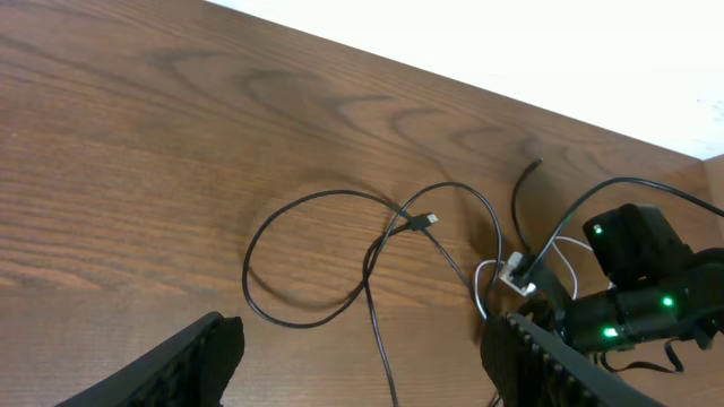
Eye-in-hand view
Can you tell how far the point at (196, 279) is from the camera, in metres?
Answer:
0.37 metres
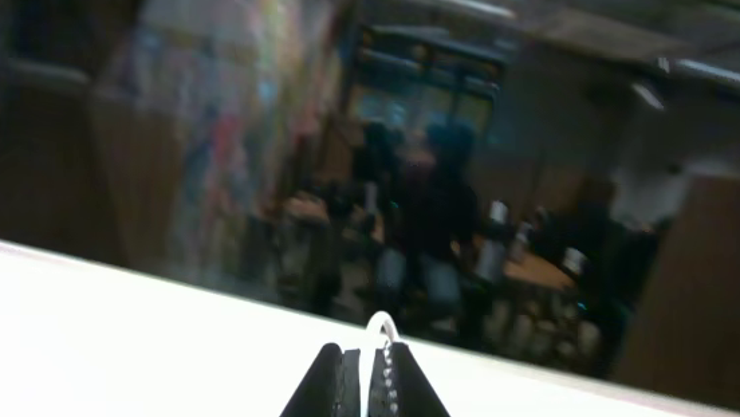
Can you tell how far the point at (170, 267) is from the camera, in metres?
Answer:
2.02 metres
